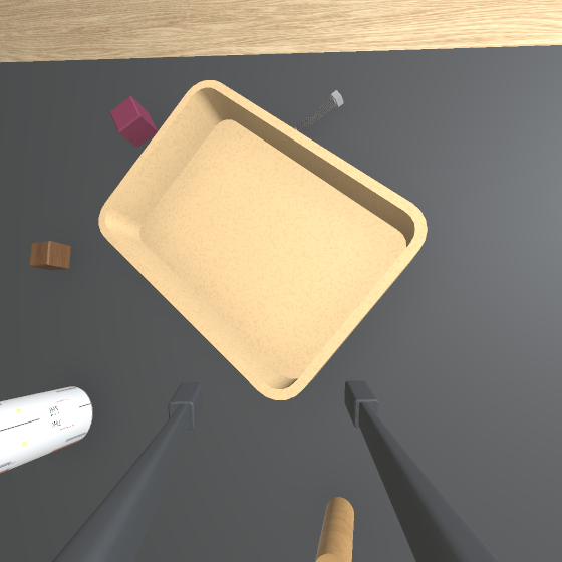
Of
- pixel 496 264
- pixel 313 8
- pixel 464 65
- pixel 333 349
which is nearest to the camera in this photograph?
pixel 333 349

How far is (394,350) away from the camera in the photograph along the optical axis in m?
0.236

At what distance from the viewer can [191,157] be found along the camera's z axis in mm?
305

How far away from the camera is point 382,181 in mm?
256

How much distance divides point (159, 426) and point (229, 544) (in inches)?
4.42

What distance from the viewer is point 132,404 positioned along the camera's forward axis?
0.951ft

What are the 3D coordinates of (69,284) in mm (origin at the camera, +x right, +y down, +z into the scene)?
(-229, 4, 330)

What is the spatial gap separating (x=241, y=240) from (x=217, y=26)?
51.45 inches

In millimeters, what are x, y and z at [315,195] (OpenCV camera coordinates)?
(30, -75, 267)

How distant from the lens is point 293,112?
287mm

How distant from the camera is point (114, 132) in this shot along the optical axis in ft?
1.123

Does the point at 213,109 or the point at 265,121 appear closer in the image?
the point at 265,121

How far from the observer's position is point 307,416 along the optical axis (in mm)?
247

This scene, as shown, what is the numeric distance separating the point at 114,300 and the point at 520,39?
124.6cm

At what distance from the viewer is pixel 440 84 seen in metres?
0.255

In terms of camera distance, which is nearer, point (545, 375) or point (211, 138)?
point (545, 375)

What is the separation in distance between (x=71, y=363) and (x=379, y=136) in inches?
14.61
